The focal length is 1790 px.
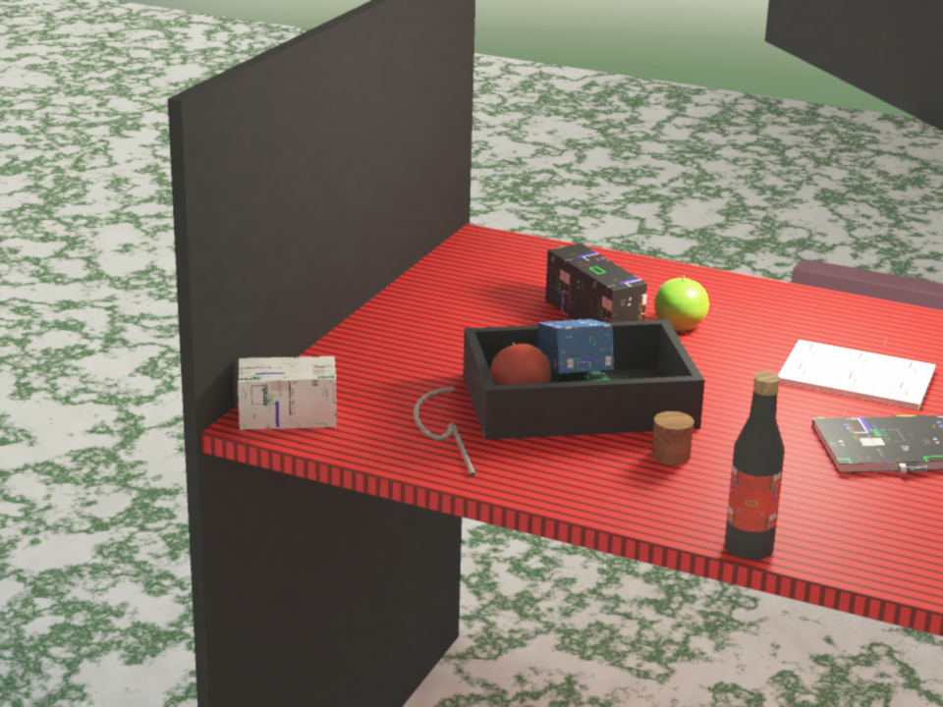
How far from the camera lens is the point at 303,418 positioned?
95.38 inches

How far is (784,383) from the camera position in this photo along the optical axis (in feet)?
8.496

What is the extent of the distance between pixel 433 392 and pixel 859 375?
62.2 cm

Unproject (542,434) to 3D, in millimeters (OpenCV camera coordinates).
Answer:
(96, 110, 2422)

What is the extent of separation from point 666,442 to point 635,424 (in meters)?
0.096

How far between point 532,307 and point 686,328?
249 millimetres

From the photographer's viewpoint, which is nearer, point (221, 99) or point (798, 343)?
point (221, 99)

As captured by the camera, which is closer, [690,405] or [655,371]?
[690,405]

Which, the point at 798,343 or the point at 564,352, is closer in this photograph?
the point at 564,352

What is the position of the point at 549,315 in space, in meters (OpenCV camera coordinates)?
(0.122, -0.059, 2.789)

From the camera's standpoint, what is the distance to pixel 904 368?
2623 mm

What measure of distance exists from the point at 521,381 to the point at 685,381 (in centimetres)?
22.3

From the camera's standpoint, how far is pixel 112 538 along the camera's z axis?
3.820m

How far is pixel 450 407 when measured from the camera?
249.5 centimetres

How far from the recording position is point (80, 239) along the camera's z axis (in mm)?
5355

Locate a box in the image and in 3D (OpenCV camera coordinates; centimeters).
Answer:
(287, 393), at (-24.7, 5.3, 240.4)

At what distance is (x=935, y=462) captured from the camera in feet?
7.750

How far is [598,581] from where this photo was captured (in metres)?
3.714
